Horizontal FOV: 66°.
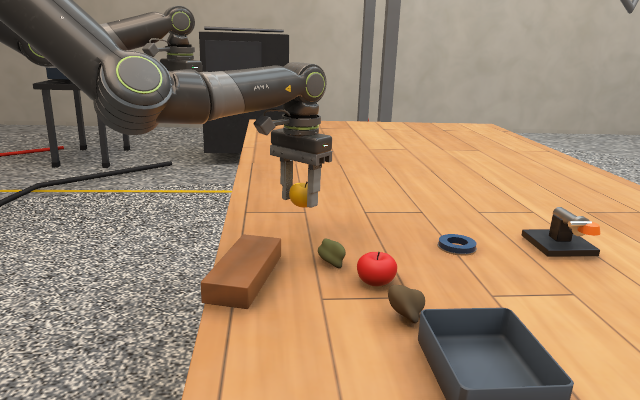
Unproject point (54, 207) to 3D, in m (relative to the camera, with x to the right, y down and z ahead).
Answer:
(-1.895, 0.054, 3.517)

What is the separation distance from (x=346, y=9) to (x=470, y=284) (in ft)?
19.796

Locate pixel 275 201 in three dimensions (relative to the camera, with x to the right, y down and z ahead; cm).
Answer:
(-10.3, 0.3, 113.5)

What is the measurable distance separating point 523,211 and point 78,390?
1614 millimetres

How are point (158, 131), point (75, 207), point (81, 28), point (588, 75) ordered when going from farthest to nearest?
1. point (588, 75)
2. point (158, 131)
3. point (75, 207)
4. point (81, 28)

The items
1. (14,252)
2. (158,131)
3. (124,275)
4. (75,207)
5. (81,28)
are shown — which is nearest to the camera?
(81,28)

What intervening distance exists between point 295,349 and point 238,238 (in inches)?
14.14

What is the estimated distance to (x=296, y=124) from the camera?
0.846 metres

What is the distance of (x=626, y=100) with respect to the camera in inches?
275.38

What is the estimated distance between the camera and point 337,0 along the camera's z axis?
6.207m

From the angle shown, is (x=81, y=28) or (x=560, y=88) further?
(x=560, y=88)

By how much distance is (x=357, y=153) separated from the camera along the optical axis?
1623 mm

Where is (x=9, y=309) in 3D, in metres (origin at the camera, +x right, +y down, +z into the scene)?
(-1.416, 0.499, 2.248)

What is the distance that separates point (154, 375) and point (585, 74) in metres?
6.986

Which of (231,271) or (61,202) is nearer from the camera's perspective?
(231,271)

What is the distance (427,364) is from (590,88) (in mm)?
7490

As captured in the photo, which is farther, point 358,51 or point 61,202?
point 358,51

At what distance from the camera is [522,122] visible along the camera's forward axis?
22.816 ft

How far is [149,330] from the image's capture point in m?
2.129

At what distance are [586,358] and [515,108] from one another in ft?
22.544

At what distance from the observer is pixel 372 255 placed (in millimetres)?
775

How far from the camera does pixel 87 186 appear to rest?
4.001 metres

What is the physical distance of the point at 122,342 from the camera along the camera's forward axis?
2042mm
